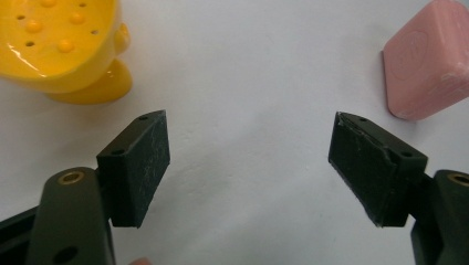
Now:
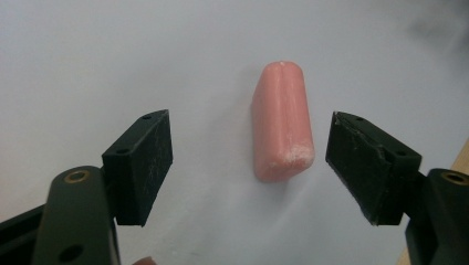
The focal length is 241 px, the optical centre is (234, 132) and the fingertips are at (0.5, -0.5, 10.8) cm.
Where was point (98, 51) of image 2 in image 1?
out of view
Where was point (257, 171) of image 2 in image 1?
[390, 105]
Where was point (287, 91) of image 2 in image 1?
[461, 19]
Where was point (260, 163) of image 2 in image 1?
[401, 93]
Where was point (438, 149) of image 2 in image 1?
out of view
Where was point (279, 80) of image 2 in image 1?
[451, 12]
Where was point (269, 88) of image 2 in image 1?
[437, 18]
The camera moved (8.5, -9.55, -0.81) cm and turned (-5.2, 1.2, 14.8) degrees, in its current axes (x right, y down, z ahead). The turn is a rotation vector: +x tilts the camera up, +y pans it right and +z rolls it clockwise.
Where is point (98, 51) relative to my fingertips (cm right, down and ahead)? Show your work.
In image 1: out of view, so can't triangulate
Depth ~ 21.9 cm
Right of the camera ~ -12.5 cm
Down from the camera ~ -7.5 cm
Offset = (right, down, depth) - fingertips = (-12.5, -7.5, 21.9) - (0.5, -0.5, 10.8) = (-13.0, -7.0, 11.1) cm
Between the fingers? no
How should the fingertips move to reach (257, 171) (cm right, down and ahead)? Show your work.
In image 1: (390, 105)
Lens distortion: small
With the camera's turn undone = (390, 105) rotated by (5.2, -1.2, -14.8) degrees = (371, 44)
Disparity in y = 44 - 171 = -127 px
Pixels from centre = 44 - 132 = -88 px
Depth = (focal length * move down - pixels from centre * move ahead) / disparity = (241 * (-9.55) - (-88) * (-0.81)) / (-127) = (-2301.55 - 71.28) / (-127) = -2372.83 / (-127) = 18.7 cm
Right of the camera = (x - centre x) * depth / focal length = (257 - 234) * 18.7 / 241 = 1.8 cm
Down from the camera = (y - centre y) * depth / focal length = (171 - 132) * 18.7 / 241 = 3.0 cm
Offset = (right, down, depth) - fingertips = (1.8, 3.0, 18.7) - (0.5, -0.5, 10.8) = (1.3, 3.5, 7.9) cm
Between the fingers? no
